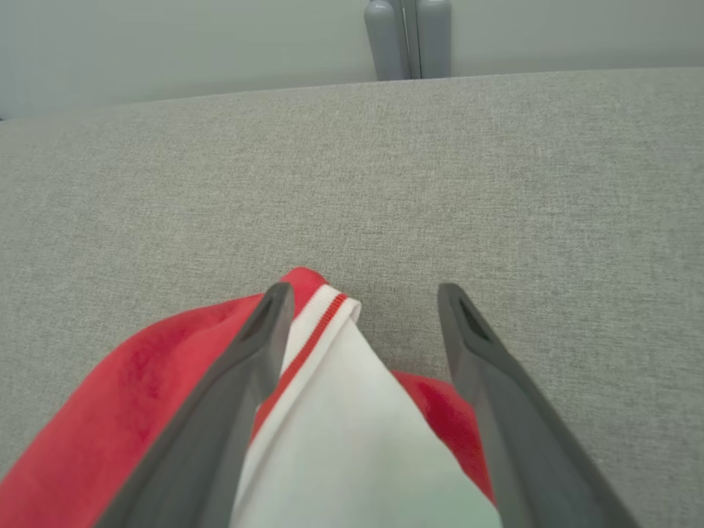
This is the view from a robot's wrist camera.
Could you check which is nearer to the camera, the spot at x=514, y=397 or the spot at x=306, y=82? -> spot at x=514, y=397
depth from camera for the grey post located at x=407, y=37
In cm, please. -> 47.7
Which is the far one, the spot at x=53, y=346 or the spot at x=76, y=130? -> spot at x=76, y=130
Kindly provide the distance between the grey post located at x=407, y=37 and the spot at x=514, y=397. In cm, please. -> 52.4
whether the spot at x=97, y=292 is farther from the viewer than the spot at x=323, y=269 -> yes
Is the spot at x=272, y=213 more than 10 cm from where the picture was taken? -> yes
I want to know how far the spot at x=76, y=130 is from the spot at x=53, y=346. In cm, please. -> 19.1
